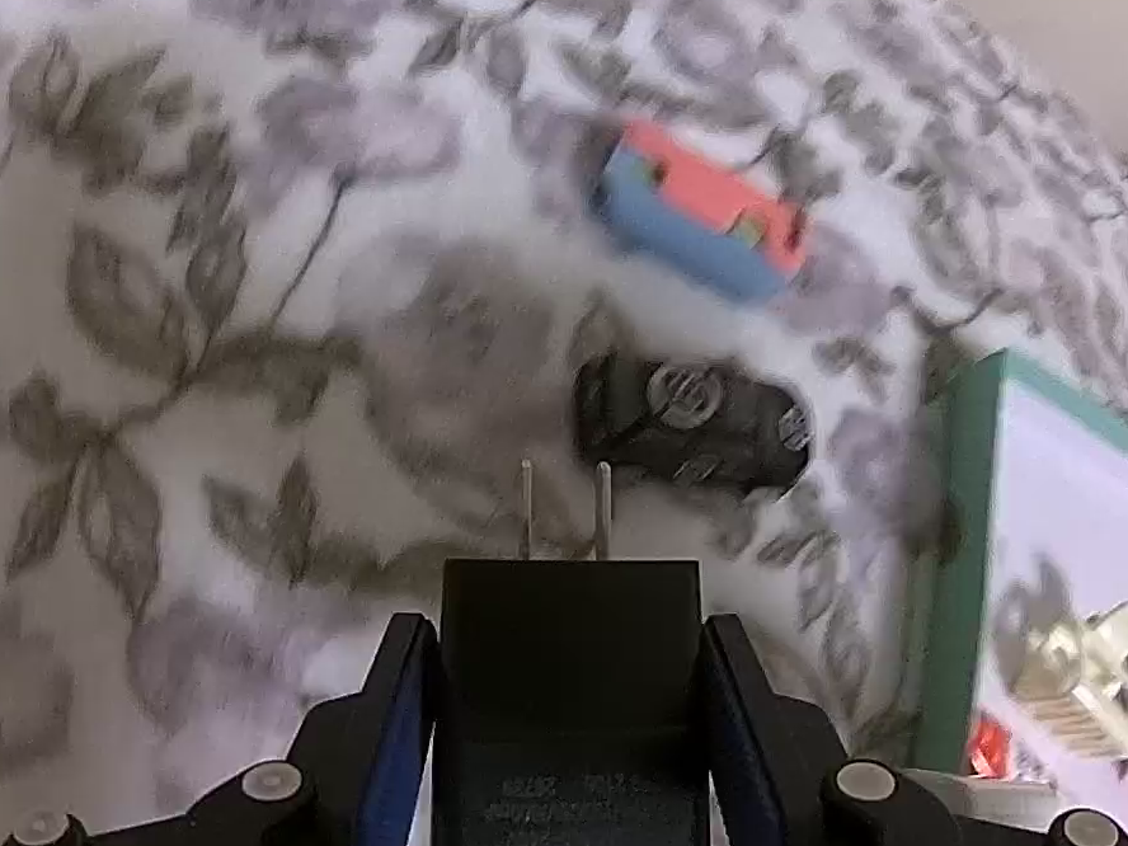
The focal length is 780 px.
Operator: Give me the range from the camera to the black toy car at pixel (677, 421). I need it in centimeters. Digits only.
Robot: 19.8
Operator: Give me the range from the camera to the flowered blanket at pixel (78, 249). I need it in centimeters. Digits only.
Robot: 18.7
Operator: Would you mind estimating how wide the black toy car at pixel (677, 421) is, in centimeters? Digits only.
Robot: 3.5
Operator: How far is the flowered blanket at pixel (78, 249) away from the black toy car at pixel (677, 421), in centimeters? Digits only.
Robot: 17.4
